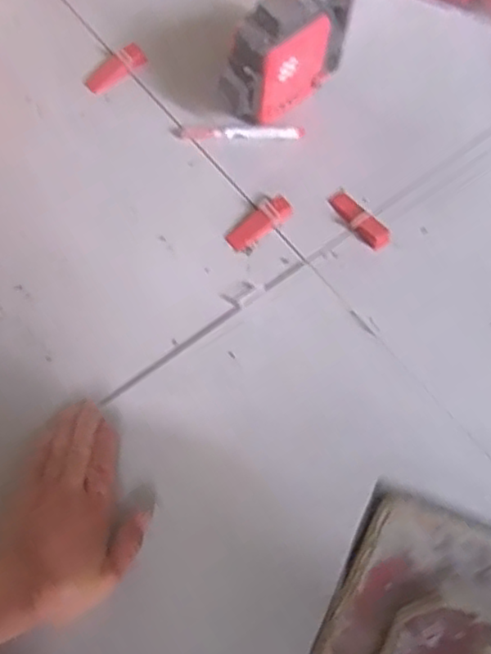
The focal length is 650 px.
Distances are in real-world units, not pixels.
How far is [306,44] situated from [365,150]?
0.12 metres

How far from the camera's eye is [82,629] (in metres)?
0.55

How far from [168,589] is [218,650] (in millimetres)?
68

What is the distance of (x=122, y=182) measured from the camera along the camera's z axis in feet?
2.27

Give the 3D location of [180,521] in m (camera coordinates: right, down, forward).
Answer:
(-0.061, 0.184, 0.595)

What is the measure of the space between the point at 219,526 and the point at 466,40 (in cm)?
62.9

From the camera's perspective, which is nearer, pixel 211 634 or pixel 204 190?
pixel 211 634

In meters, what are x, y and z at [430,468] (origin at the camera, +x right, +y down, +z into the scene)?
(0.171, 0.134, 0.599)

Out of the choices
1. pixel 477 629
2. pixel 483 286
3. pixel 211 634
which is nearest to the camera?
pixel 477 629

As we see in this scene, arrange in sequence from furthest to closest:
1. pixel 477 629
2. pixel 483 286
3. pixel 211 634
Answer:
pixel 483 286, pixel 211 634, pixel 477 629

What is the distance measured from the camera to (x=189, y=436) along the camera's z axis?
608 millimetres

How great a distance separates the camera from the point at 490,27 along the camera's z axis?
0.80 metres

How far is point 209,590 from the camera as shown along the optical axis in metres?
0.58

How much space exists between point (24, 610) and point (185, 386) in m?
0.23

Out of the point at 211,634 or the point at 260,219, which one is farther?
the point at 260,219

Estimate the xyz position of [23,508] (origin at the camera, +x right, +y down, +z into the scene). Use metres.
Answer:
(-0.183, 0.150, 0.522)

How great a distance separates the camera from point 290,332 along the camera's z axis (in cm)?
62.6

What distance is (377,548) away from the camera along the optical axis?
0.36m

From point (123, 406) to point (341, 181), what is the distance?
1.077ft

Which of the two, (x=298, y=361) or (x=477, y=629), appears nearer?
(x=477, y=629)

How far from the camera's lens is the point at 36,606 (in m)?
0.47

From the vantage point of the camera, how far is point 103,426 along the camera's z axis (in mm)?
570

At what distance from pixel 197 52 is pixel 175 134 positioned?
9.4 cm
